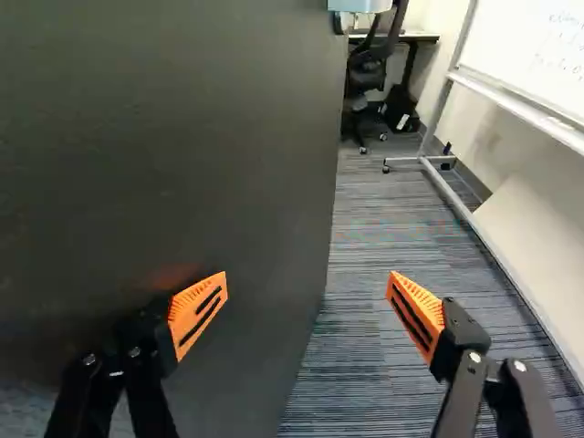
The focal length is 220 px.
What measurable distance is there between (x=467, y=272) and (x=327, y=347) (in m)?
0.82

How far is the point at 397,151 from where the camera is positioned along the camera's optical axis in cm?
200.5

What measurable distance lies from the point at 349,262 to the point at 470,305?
0.58 m

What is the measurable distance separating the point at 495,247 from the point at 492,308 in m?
0.32

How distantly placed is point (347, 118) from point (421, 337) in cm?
261.5

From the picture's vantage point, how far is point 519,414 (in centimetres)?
8.0

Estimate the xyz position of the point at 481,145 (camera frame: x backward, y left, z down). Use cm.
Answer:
(-146.3, -123.6, -56.8)

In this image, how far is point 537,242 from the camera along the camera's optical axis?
0.94 m

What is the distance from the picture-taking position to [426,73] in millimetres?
2096

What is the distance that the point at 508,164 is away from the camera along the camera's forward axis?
125.9 centimetres

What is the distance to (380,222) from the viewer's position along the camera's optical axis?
4.529ft

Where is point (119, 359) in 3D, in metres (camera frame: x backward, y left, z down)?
(-0.100, 0.085, 0.062)

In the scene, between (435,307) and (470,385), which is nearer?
(470,385)

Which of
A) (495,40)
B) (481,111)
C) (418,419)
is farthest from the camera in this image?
(481,111)

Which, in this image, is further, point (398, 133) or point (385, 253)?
point (398, 133)

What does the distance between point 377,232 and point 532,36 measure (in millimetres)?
1040

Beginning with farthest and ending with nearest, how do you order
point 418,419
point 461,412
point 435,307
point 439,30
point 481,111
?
point 439,30, point 481,111, point 418,419, point 435,307, point 461,412

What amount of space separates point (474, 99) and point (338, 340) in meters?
1.84

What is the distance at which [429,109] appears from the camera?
81.81 inches

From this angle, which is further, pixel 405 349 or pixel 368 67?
pixel 368 67

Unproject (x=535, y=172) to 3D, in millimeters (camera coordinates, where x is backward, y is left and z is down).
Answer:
(-983, -1095, -264)

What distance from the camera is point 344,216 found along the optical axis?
1.43 metres

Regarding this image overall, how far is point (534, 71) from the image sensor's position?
814 millimetres
